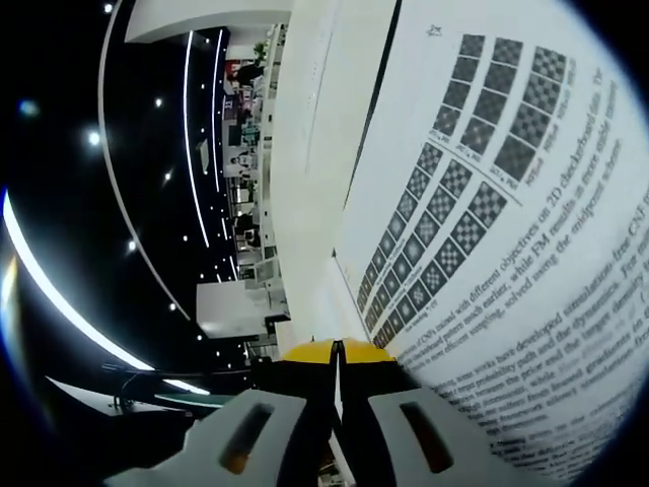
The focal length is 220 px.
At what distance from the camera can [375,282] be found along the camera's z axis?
0.095 m

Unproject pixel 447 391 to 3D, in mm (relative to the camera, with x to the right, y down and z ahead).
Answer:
(39, 48, 52)

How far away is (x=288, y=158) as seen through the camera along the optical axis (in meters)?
0.372

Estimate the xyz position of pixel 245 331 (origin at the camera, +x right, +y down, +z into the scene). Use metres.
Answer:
(-1.837, 1.769, 4.037)

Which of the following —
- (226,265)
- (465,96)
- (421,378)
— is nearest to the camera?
(465,96)

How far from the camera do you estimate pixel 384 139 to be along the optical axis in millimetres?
79

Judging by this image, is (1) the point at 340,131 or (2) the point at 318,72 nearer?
(1) the point at 340,131

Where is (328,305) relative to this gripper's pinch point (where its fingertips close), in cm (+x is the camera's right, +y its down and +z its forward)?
(-0.8, -0.4, 8.2)

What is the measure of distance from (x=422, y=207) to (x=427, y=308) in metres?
0.033

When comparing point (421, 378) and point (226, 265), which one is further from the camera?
point (226, 265)

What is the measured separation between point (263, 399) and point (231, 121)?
5252mm

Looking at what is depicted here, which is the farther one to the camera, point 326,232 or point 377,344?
point 326,232

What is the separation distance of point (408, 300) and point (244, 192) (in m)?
6.098

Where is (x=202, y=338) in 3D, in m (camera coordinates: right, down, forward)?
(-2.982, 2.074, 3.928)

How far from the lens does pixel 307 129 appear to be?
0.225 meters

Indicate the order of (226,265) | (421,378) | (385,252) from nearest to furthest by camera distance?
(421,378) → (385,252) → (226,265)

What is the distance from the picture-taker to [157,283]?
2.732 metres

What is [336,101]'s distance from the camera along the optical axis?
140mm

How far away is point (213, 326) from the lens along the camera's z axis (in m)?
3.771

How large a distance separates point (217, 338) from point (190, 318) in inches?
33.44

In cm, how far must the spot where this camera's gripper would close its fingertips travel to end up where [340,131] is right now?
14.7

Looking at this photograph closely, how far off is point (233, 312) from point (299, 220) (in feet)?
13.839

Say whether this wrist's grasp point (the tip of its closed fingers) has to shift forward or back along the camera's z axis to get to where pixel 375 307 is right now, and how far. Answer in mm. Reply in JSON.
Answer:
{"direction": "back", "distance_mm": 29}

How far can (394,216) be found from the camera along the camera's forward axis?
0.079 m

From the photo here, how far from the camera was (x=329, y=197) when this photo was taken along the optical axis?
0.176 metres

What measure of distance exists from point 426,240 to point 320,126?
16.7cm

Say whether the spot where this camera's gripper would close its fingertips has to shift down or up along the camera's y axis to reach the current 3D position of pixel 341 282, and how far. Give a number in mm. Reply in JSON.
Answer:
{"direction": "up", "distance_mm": 39}
